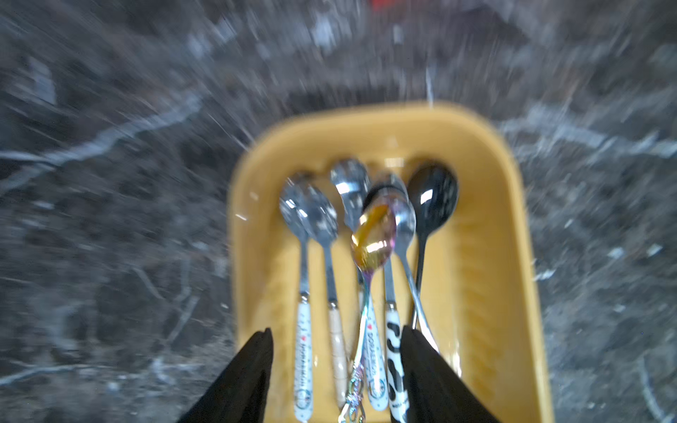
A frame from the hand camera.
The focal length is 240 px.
Prompt: Find how much deeper the spot at pixel (169, 368) is than the gold-bowled spoon at (374, 235) in this image.
a: 5.5 cm
b: 8.5 cm
c: 12.9 cm
d: 3.6 cm
Response: d

Prompt: Find how much deeper the spot at pixel (223, 303) is than the storage box at (487, 256) in this image.
a: 4.3 cm
b: 0.9 cm
c: 0.4 cm
d: 2.0 cm
Response: a

Prompt: Find how much deeper the spot at pixel (175, 79) is than the spot at pixel (425, 354) in this image.
a: 8.8 cm
b: 12.9 cm
Response: b

Prompt: From where this photo was taken, how far away is the spot at pixel (295, 28)?
a: 12.4 cm
b: 7.6 cm
c: 33.0 cm
d: 20.2 cm
Response: d

Prompt: does the spot at pixel (482, 72) sit further than 10 cm away from the lens
a: Yes
b: No
Response: a

